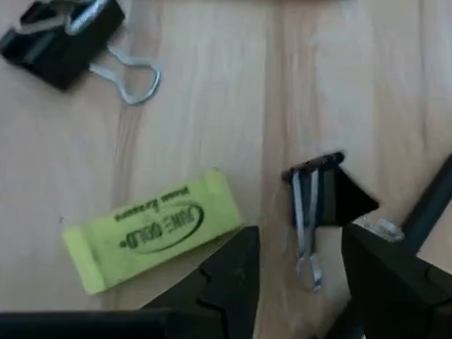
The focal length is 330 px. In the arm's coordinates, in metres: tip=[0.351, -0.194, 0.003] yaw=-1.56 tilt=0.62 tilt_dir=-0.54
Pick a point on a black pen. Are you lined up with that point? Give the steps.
Black pen: pixel (434, 199)
Spot straight below the gripper: (297, 235)
Error right in the picture: about 0.055 m
Error up in the picture: about 0.013 m
Picture right, in the arm's axes = (cos(yaw), sin(yaw)) = (cos(-1.56), sin(-1.56)) = (0.011, -1.000)
Picture up, in the arm's axes = (-sin(yaw), cos(yaw)) = (1.000, 0.011)
Move = error right * picture right + error up * picture up = 0.055 * (0.011, -1.000) + 0.013 * (1.000, 0.011) = (0.014, -0.055) m
Target = tip + move = (0.351, -0.194) + (0.014, -0.055) = (0.365, -0.249) m
Distance to move = sqrt(0.014^2 + (-0.055)^2) = 0.057 m
Lined up (within 0.02 m)? 0.057 >= 0.02, so no
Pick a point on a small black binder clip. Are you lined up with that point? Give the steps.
Small black binder clip: pixel (319, 199)
Spot straight below the gripper: (297, 235)
Error right in the picture: about 0.000 m
Error up in the picture: about 0.010 m
Picture right, in the arm's axes = (cos(yaw), sin(yaw)) = (cos(-1.56), sin(-1.56)) = (0.011, -1.000)
Picture up, in the arm's axes = (-sin(yaw), cos(yaw)) = (1.000, 0.011)
Move = error right * picture right + error up * picture up = 0.000 * (0.011, -1.000) + 0.010 * (1.000, 0.011) = (0.010, 0.000) m
Target = tip + move = (0.351, -0.194) + (0.010, 0.000) = (0.361, -0.194) m
Distance to move = sqrt(0.010^2 + 0.000^2) = 0.010 m
Lined up (within 0.02 m)? 0.010 < 0.02, so yes
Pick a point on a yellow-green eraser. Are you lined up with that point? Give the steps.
Yellow-green eraser: pixel (152, 232)
Spot straight below the gripper: (297, 235)
Error right in the picture: about -0.046 m
Error up in the picture: about 0.000 m
Picture right, in the arm's axes = (cos(yaw), sin(yaw)) = (cos(-1.56), sin(-1.56)) = (0.011, -1.000)
Picture up, in the arm's axes = (-sin(yaw), cos(yaw)) = (1.000, 0.011)
Move = error right * picture right + error up * picture up = -0.046 * (0.011, -1.000) + 0.000 * (1.000, 0.011) = (-0.001, 0.046) m
Target = tip + move = (0.351, -0.194) + (-0.001, 0.046) = (0.350, -0.148) m
Distance to move = sqrt((-0.001)^2 + 0.046^2) = 0.046 m
Lined up (within 0.02 m)? 0.046 >= 0.02, so no
